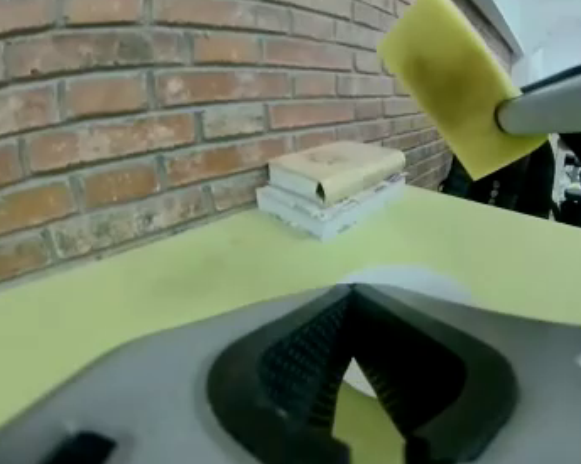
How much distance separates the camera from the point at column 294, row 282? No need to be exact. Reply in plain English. The depth is 297 millimeters.
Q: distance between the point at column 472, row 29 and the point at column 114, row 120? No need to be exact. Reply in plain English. My estimate is 406 millimeters.
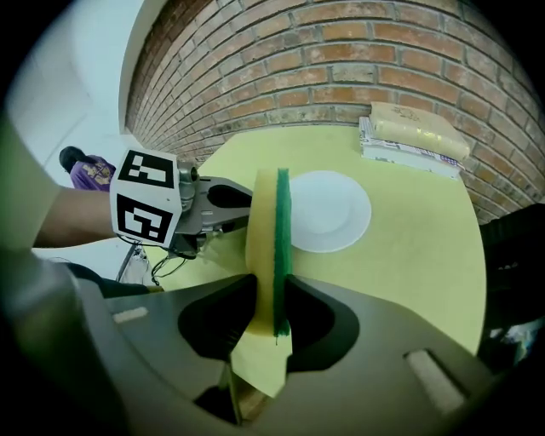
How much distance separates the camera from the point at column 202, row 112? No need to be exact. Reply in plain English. The depth is 507 millimeters.
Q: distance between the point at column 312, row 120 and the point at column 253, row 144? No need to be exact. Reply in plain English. My estimate is 217 millimeters.
